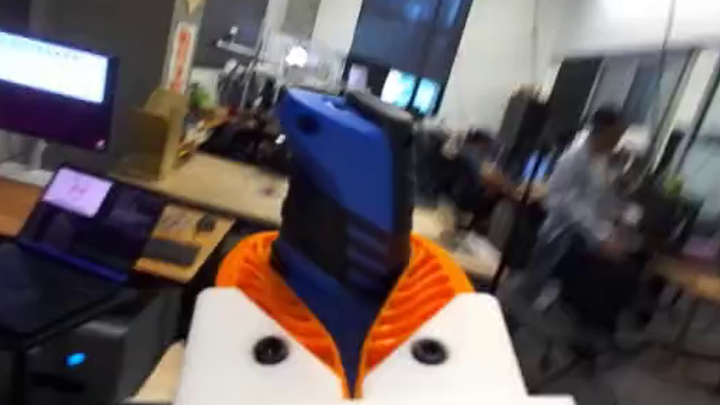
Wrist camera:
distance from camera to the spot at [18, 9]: 2.76 meters.
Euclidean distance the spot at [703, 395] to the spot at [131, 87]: 4.15 meters.
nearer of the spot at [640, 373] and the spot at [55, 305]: The spot at [55, 305].
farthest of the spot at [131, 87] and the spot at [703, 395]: The spot at [703, 395].
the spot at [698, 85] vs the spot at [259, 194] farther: The spot at [698, 85].
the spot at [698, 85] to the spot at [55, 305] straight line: 5.06 meters.
